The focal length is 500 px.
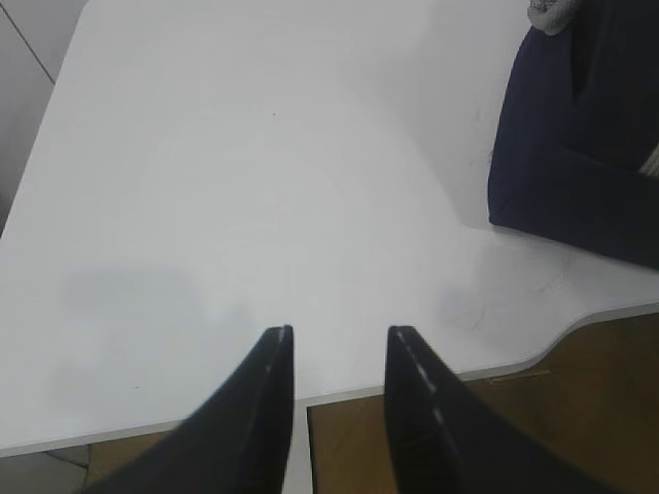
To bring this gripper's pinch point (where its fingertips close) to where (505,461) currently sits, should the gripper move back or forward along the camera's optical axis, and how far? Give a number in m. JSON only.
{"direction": "back", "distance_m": 0.053}

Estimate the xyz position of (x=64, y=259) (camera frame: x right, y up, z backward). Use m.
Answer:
(-0.230, -0.026, -0.442)

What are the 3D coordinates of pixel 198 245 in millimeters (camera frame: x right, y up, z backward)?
(-111, -13, -427)

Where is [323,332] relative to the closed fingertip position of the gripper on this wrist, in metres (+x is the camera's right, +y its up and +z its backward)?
(-0.007, -0.038, -0.242)

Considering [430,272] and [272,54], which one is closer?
[430,272]

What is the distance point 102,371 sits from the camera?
0.37 m

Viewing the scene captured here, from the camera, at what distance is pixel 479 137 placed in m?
0.45

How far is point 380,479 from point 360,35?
800 millimetres

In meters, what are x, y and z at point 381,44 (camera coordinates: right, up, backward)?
(0.056, 0.202, -0.554)

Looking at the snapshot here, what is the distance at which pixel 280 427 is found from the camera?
0.10m

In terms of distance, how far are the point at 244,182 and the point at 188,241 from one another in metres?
0.07

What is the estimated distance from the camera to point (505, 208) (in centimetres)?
35.2

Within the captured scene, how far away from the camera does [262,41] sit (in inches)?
23.28

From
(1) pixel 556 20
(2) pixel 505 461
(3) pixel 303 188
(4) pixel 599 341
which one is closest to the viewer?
(2) pixel 505 461

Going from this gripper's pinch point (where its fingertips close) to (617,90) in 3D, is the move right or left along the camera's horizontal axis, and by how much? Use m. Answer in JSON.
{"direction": "right", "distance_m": 0.138}

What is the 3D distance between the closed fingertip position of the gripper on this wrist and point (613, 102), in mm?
217

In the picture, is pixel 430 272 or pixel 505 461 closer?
pixel 505 461

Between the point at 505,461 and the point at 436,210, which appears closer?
the point at 505,461

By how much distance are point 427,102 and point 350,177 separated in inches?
4.57

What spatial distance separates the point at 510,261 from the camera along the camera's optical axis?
14.64 inches

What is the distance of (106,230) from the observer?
17.92 inches

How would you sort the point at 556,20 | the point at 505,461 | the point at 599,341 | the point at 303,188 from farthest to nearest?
1. the point at 599,341
2. the point at 303,188
3. the point at 556,20
4. the point at 505,461

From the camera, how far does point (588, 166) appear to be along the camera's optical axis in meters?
0.29

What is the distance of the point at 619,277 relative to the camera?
352mm

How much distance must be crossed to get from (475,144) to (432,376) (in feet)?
1.26

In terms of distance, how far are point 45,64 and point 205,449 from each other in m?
0.73
